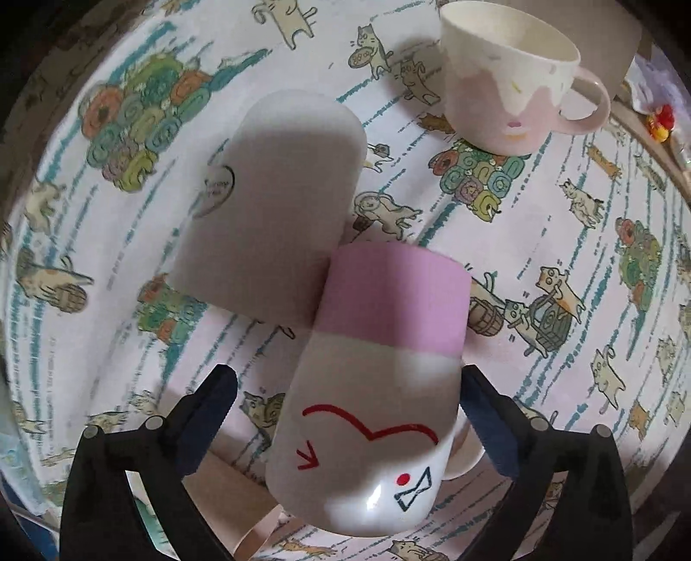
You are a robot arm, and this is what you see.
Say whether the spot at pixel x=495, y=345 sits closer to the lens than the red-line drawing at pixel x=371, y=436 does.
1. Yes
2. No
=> 2
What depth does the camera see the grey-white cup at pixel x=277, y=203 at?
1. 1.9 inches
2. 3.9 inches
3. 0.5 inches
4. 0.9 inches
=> 2
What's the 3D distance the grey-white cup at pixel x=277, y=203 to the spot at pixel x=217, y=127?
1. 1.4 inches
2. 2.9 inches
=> 2
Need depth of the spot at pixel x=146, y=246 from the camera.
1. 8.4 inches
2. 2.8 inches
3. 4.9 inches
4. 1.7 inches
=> 3
